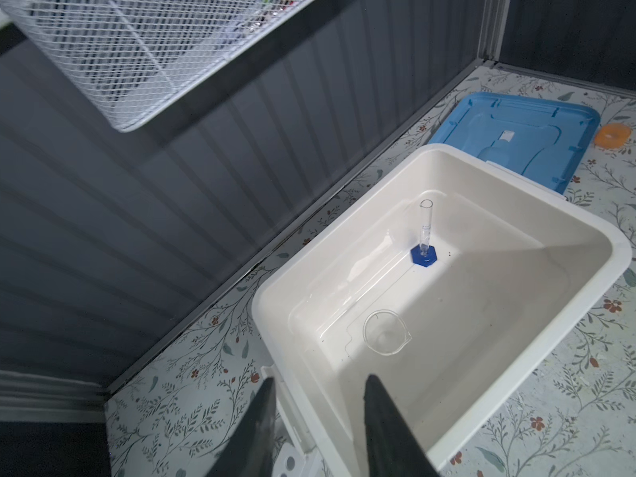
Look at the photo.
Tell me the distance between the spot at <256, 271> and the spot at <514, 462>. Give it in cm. ~47.9 centimetres
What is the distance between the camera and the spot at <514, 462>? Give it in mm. I'd estimate 310 millimetres.
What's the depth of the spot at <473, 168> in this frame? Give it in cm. The spot at <473, 168> sits about 32.6 centimetres away.
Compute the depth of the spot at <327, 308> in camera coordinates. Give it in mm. Its depth is about 436 millimetres.
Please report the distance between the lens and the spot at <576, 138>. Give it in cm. It's roughly 48.2 centimetres from the lens.
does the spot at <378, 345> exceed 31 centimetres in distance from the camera Yes.
